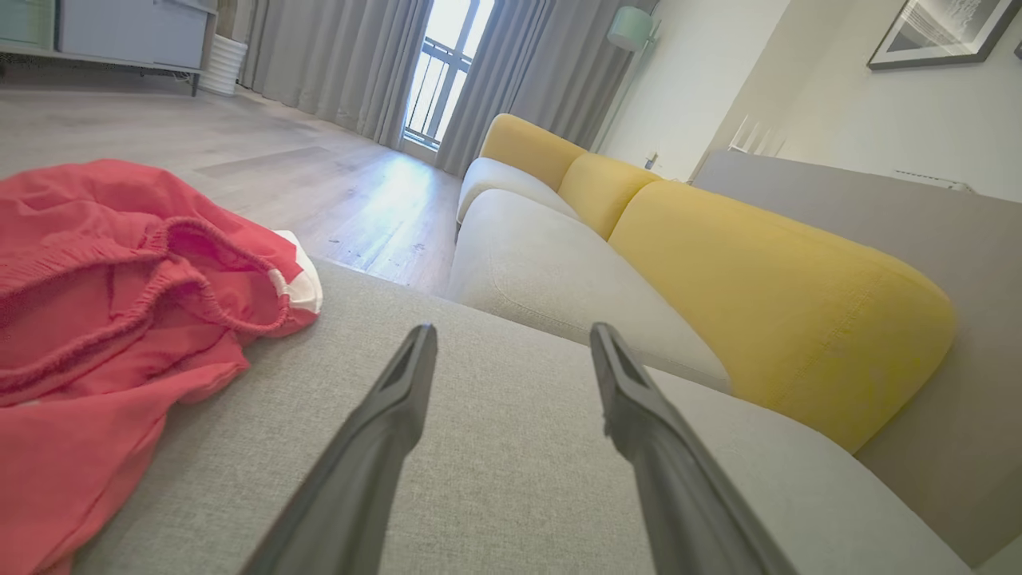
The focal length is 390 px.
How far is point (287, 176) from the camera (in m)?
1.743
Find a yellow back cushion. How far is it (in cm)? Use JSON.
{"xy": [821, 320], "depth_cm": 71.9}
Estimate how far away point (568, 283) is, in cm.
78.0
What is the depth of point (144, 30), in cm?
172.8
